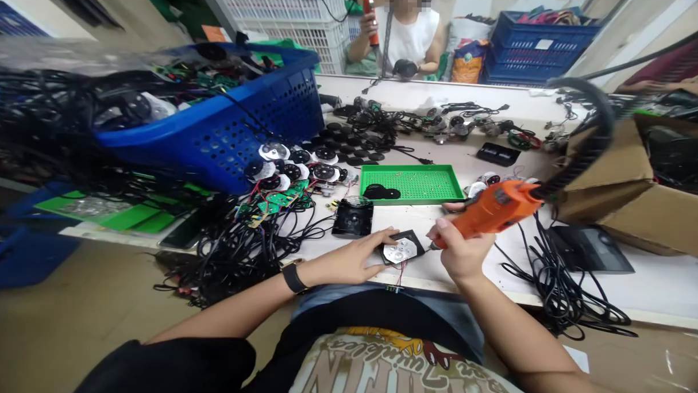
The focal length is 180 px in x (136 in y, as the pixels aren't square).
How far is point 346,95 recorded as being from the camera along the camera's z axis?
2.873ft

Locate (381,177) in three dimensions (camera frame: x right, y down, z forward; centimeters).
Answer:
(8.9, -6.9, 49.4)

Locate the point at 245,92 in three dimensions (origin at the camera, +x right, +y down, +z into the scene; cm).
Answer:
(-17.4, -23.9, 38.1)

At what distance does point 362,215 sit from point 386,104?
71.1 centimetres

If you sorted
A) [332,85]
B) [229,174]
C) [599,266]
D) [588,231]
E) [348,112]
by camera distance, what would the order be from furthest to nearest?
1. [332,85]
2. [348,112]
3. [229,174]
4. [588,231]
5. [599,266]

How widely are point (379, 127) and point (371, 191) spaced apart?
0.359 m

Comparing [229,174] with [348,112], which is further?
[348,112]

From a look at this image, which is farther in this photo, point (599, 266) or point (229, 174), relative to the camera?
point (229, 174)

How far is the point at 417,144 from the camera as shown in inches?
22.87

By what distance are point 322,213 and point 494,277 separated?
39.2 centimetres

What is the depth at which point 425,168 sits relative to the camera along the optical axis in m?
0.489

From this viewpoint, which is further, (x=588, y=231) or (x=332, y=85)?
(x=332, y=85)

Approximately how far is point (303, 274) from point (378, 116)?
0.678 metres

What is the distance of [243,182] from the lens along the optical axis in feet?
1.624

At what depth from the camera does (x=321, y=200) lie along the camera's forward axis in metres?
0.479

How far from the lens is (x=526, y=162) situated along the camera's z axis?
0.424 m

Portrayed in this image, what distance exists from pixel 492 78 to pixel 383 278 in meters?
2.449

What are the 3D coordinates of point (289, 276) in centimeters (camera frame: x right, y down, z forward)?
(-8.1, 14.9, 28.3)

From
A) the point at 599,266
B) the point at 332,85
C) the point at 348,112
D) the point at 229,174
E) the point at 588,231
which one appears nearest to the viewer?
the point at 599,266

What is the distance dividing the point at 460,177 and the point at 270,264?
50.4 cm

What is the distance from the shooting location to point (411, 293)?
396 millimetres

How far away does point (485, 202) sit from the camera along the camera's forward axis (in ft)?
0.489

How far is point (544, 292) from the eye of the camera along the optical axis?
241mm
